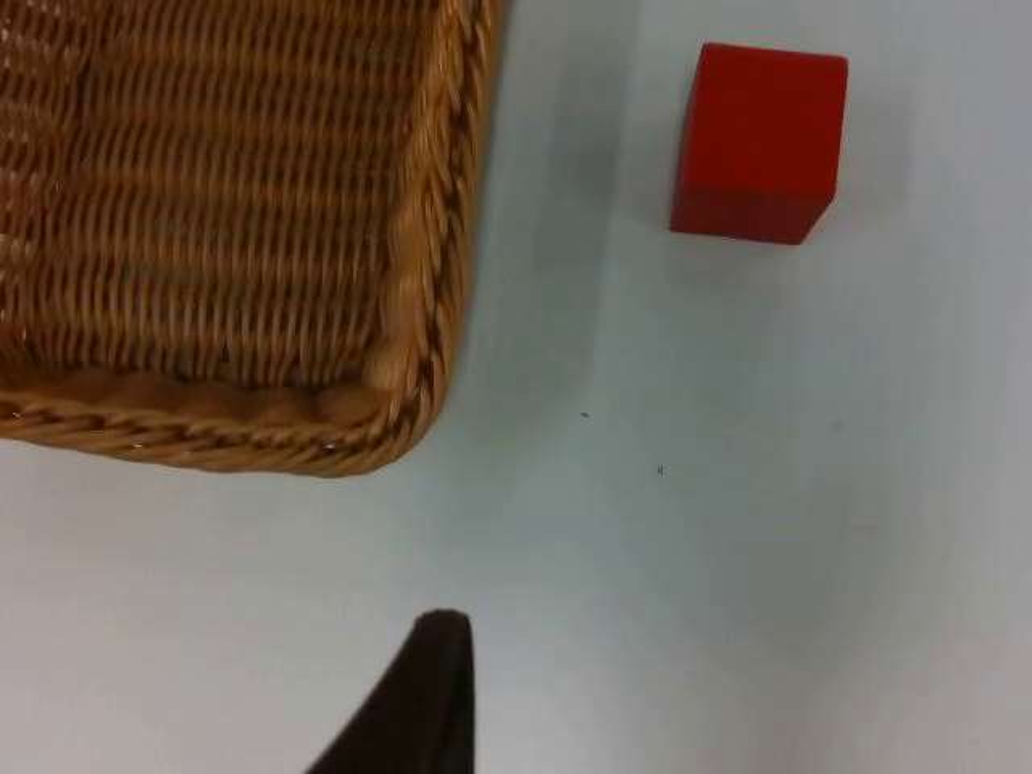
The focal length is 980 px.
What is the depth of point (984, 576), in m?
0.345
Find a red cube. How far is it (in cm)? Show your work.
Position in the image: (758, 144)
Edge pixels: (749, 239), (770, 50)
Apparent size = √((770 - 749)² + (239 - 50)²) = 190 px
True size ≈ 6.6 cm
Depth = focal length × true size / apparent size = 980 × 6.6 / 190 = 34.0 cm
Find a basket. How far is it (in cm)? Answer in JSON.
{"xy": [423, 291], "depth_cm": 31.3}
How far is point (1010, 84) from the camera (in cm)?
37.9
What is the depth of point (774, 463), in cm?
35.6
